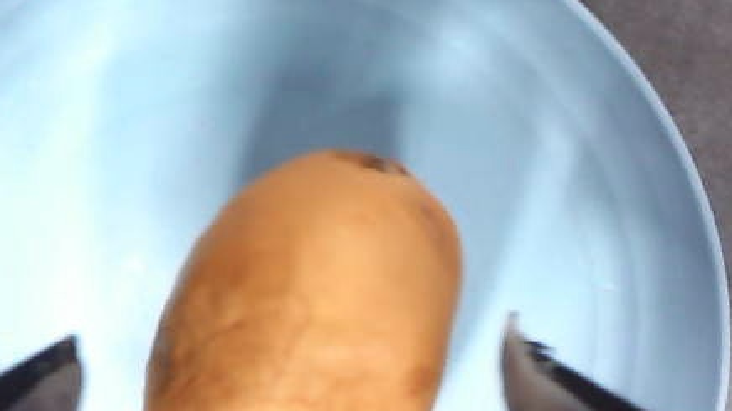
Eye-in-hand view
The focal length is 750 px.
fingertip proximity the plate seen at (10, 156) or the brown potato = The brown potato.
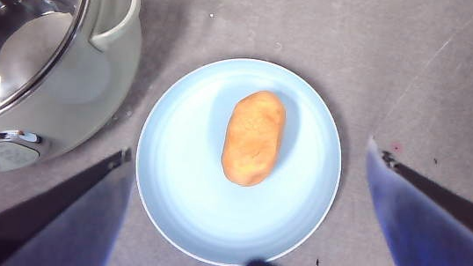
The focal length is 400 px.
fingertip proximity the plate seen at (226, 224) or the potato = The potato.
